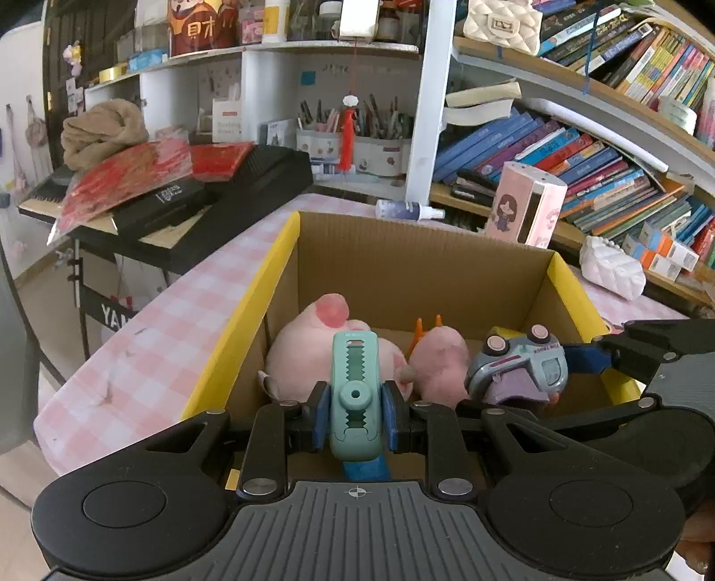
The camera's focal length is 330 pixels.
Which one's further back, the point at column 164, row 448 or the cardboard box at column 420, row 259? The cardboard box at column 420, row 259
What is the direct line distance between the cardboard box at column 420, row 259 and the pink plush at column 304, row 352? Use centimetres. 13.3 cm
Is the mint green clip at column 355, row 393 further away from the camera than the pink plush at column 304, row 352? Nope
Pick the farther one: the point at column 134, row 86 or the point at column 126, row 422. The point at column 134, row 86
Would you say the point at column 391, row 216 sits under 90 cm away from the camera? Yep
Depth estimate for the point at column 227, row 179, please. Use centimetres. 50.9 cm
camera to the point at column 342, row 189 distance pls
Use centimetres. 66.3 cm
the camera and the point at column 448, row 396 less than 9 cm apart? Nope
